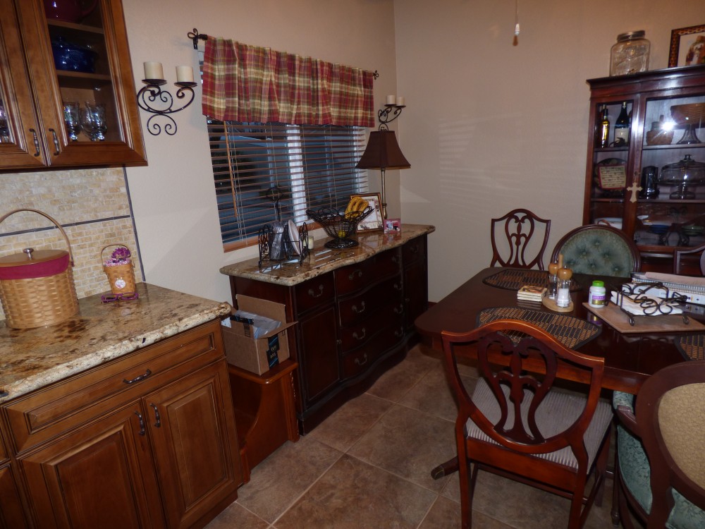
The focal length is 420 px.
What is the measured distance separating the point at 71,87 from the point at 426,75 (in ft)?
9.14

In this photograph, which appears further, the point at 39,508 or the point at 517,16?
the point at 517,16

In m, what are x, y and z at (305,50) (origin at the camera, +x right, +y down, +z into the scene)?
(-0.31, -1.40, 2.75)

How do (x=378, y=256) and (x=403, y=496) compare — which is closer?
(x=403, y=496)

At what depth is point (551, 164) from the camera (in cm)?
312

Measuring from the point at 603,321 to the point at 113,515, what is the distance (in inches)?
72.8

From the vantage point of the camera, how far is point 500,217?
3318 mm

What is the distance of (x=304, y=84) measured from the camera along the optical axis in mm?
2652

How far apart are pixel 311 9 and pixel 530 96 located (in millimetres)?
1686

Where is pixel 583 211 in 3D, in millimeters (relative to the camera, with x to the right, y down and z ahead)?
(1574, -358, 2859)

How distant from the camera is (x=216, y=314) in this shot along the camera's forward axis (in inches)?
62.8

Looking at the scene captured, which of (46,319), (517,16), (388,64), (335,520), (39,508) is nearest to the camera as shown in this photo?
(39,508)

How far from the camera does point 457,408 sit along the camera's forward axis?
98.3 inches

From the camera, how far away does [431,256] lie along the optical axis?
3.84m

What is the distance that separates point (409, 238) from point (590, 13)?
1892mm

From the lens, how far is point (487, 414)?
1587 mm

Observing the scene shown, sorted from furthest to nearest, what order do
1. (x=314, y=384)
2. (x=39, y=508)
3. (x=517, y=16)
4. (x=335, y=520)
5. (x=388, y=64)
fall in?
(x=388, y=64), (x=517, y=16), (x=314, y=384), (x=335, y=520), (x=39, y=508)

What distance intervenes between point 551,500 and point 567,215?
6.72 feet

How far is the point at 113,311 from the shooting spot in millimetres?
1617

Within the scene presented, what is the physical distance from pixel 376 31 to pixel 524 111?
134cm

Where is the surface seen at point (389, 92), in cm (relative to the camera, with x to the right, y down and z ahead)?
(32, -148, 360)

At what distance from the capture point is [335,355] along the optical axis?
95.4 inches

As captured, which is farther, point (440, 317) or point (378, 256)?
point (378, 256)
